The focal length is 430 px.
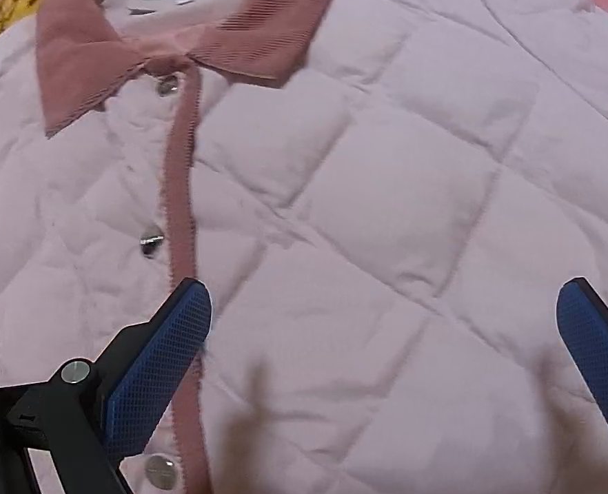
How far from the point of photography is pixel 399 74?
0.192 meters

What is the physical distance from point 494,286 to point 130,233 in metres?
0.158

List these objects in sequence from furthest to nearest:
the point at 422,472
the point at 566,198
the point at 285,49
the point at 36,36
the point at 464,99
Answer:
1. the point at 36,36
2. the point at 285,49
3. the point at 464,99
4. the point at 566,198
5. the point at 422,472

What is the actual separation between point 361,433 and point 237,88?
6.69 inches

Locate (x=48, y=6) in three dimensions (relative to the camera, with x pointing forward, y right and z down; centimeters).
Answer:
(24.0, -20.4, -16.3)

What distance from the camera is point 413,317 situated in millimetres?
153

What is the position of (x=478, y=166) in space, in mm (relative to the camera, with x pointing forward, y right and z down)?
(168, 74, -33)

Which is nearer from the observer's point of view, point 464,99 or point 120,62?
point 464,99

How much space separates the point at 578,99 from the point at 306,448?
0.196m

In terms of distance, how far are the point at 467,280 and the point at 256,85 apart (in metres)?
0.140

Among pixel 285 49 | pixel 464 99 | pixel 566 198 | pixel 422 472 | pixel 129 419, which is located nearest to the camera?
pixel 129 419

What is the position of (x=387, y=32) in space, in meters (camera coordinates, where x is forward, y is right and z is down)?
(0.203, 0.042, -0.114)

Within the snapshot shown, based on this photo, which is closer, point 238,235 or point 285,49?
point 238,235

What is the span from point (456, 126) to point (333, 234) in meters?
0.074

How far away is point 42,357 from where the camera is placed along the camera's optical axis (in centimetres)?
16.7

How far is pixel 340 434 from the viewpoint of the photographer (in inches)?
5.55

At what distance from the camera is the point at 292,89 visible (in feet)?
0.658

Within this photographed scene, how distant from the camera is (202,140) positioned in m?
0.199

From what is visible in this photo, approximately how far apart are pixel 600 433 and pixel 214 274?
0.164 m

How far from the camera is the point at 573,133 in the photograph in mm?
161

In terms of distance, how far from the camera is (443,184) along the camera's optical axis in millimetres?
168

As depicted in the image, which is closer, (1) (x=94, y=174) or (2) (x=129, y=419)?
(2) (x=129, y=419)

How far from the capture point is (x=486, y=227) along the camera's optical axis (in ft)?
0.520
